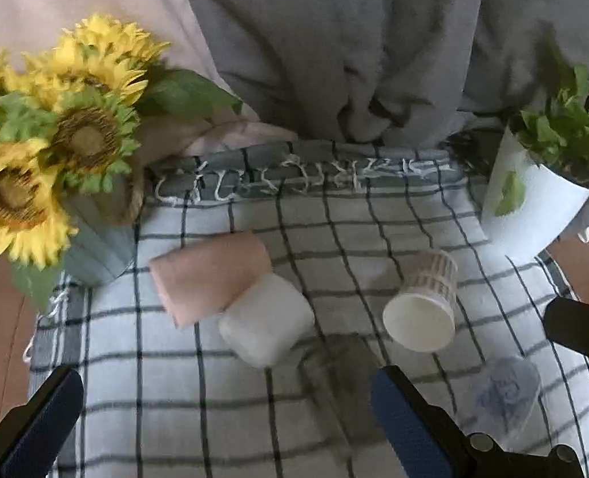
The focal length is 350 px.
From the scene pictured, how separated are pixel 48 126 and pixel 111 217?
139mm

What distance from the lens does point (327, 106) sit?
419 mm

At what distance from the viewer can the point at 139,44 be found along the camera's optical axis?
0.24m

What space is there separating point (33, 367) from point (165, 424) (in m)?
0.17

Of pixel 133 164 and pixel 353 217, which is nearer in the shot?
pixel 133 164

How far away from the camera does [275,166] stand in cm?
45.6

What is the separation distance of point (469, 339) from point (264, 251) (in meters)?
0.24

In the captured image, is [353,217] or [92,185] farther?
[353,217]

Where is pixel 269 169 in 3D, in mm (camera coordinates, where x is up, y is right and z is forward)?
(92, -32, 455)

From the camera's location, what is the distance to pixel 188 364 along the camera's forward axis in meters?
0.30

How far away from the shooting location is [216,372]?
304 millimetres

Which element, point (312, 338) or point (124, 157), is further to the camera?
point (312, 338)

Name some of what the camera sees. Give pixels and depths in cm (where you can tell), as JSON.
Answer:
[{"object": "patterned paper cup", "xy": [425, 301], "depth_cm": 29.6}, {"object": "pink cup", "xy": [211, 275], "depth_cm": 30.6}, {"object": "checked cloth", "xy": [208, 452], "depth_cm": 25.1}, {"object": "white cup", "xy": [268, 318], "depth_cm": 28.3}, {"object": "clear printed plastic cup", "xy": [504, 396]}, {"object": "dark glass", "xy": [339, 390]}]

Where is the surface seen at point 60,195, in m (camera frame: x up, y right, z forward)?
(0.030, -0.140, 0.178)

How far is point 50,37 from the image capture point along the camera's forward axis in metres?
0.26

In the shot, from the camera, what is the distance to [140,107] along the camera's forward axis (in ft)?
1.05

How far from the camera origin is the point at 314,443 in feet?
0.87

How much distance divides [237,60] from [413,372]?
41.6 cm
